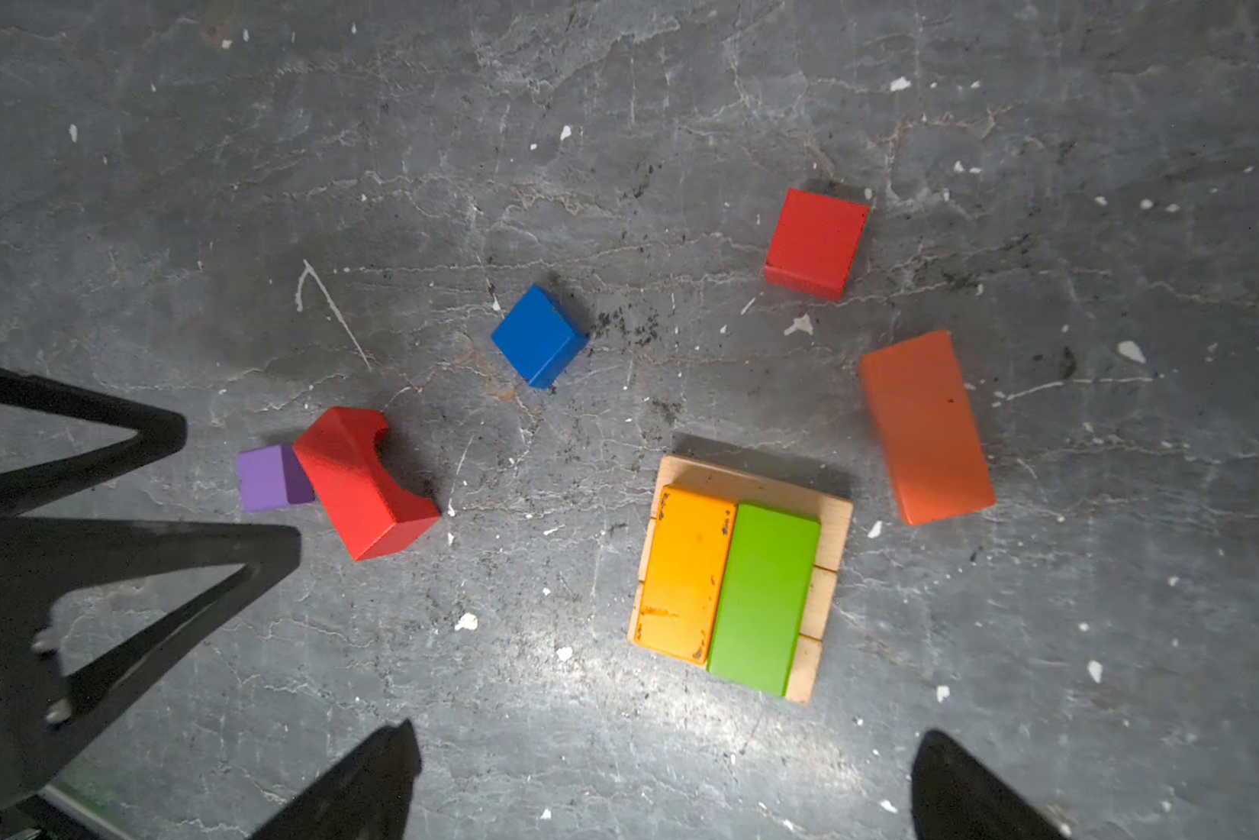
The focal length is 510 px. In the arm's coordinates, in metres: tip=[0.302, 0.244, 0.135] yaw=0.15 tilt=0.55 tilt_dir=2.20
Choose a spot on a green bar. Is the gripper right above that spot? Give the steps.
Green bar: pixel (772, 545)
Spot straight below the gripper: (727, 611)
Gap right in the picture ~ 0.016 m
Gap up in the picture ~ 0.023 m
Picture right, in the arm's axes = (cos(yaw), sin(yaw)) = (cos(0.15), sin(0.15)) = (0.989, 0.149)
Picture up, in the arm's axes = (-sin(yaw), cos(yaw)) = (-0.149, 0.989)
Move = gap right * picture right + gap up * picture up = 0.016 * (0.989, 0.149) + 0.023 * (-0.149, 0.989) = (0.012, 0.025) m
Target = tip + move = (0.302, 0.244) + (0.012, 0.025) = (0.314, 0.269) m
Length of the move = sqrt(0.012**2 + 0.025**2) = 0.028 m
Lined up (within 0.02 m)? 0.028 >= 0.02, so no
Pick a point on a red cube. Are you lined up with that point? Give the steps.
Red cube: pixel (818, 234)
Spot straight below the gripper: (727, 611)
Gap right in the picture ~ 0.033 m
Gap up in the picture ~ 0.129 m
Picture right, in the arm's axes = (cos(yaw), sin(yaw)) = (cos(0.15), sin(0.15)) = (0.989, 0.149)
Picture up, in the arm's axes = (-sin(yaw), cos(yaw)) = (-0.149, 0.989)
Move = gap right * picture right + gap up * picture up = 0.033 * (0.989, 0.149) + 0.129 * (-0.149, 0.989) = (0.013, 0.132) m
Target = tip + move = (0.302, 0.244) + (0.013, 0.132) = (0.315, 0.376) m
Length of the move = sqrt(0.013**2 + 0.132**2) = 0.133 m
Lined up (within 0.02 m)? 0.133 >= 0.02, so no
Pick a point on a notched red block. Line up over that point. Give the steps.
Notched red block: pixel (381, 517)
Spot straight below the gripper: (727, 611)
Gap right in the picture ~ -0.150 m
Gap up in the picture ~ 0.030 m
Picture right, in the arm's axes = (cos(yaw), sin(yaw)) = (cos(0.15), sin(0.15)) = (0.989, 0.149)
Picture up, in the arm's axes = (-sin(yaw), cos(yaw)) = (-0.149, 0.989)
Move = gap right * picture right + gap up * picture up = -0.150 * (0.989, 0.149) + 0.030 * (-0.149, 0.989) = (-0.153, 0.007) m
Target = tip + move = (0.302, 0.244) + (-0.153, 0.007) = (0.149, 0.251) m
Length of the move = sqrt((-0.153)**2 + 0.007**2) = 0.153 m
Lined up before the move (within 0.02 m)? 0.153 >= 0.02, so no
